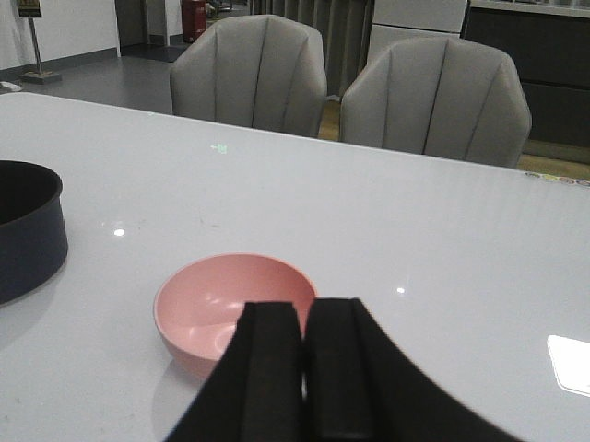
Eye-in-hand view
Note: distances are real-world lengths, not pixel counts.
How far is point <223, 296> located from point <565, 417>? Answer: About 30.0 centimeters
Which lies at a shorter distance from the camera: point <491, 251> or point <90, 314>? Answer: Point <90, 314>
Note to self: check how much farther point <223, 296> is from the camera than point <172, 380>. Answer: About 5.7 centimeters
